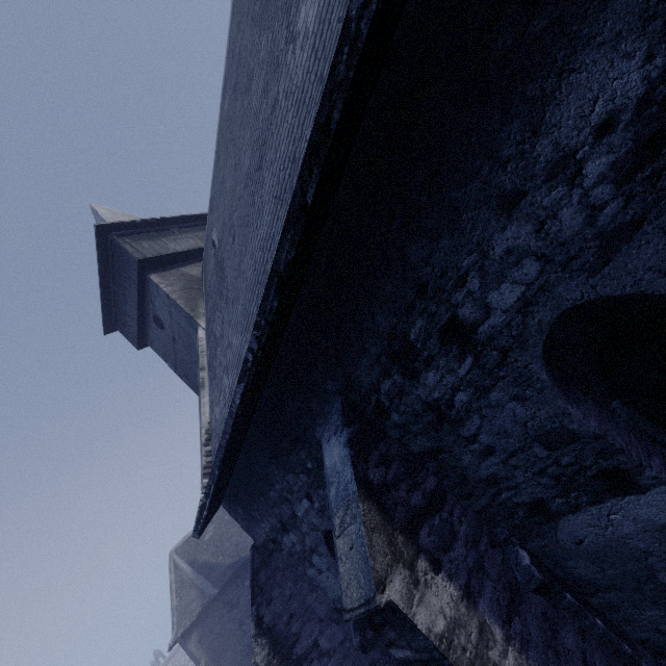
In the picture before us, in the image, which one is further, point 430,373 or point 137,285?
point 137,285

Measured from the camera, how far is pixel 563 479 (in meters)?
2.56

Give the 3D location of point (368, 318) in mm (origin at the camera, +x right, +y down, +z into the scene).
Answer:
(324, -127, 3004)

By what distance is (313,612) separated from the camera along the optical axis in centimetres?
583

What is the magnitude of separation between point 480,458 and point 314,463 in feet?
7.19

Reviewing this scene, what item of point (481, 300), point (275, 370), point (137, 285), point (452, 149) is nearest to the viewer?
point (452, 149)

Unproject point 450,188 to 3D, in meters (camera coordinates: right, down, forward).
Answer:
(0.78, -0.97, 2.23)

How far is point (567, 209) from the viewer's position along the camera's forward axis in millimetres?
1930

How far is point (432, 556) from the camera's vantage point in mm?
2729

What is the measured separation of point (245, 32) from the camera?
5582 mm

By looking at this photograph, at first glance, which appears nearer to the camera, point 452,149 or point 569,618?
point 452,149

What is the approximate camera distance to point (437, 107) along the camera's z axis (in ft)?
6.87

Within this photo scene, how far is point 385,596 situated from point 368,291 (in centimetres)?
231

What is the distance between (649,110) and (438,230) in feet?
3.76

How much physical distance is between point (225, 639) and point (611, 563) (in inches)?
1065

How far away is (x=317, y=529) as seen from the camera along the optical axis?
4.97 metres

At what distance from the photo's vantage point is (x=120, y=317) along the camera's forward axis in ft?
38.9

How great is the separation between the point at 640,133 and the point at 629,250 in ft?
1.89

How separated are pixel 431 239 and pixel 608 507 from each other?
2359 millimetres

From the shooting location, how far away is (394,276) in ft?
8.86

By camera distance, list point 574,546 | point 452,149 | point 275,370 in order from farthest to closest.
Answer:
point 275,370 > point 574,546 > point 452,149

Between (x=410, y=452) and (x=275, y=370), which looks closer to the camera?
(x=410, y=452)

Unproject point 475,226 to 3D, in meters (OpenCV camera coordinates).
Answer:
(0.95, -0.72, 2.23)
